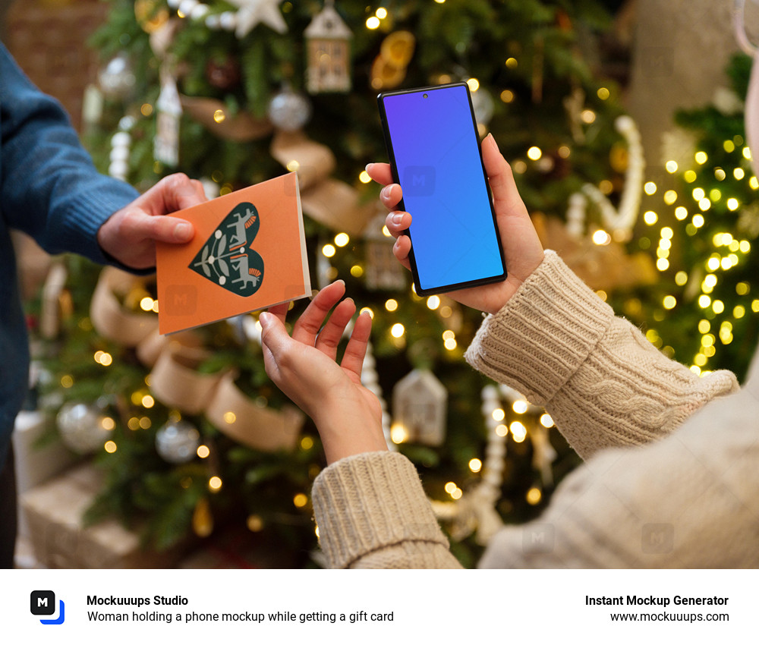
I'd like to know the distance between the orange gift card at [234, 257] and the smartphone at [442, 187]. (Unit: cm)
16.3 cm
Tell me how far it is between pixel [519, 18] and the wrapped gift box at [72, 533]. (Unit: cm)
90.1 cm
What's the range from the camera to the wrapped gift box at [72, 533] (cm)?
113.0 cm
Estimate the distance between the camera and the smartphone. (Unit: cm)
59.8 cm
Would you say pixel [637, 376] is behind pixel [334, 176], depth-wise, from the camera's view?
no
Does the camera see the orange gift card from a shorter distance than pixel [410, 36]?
yes
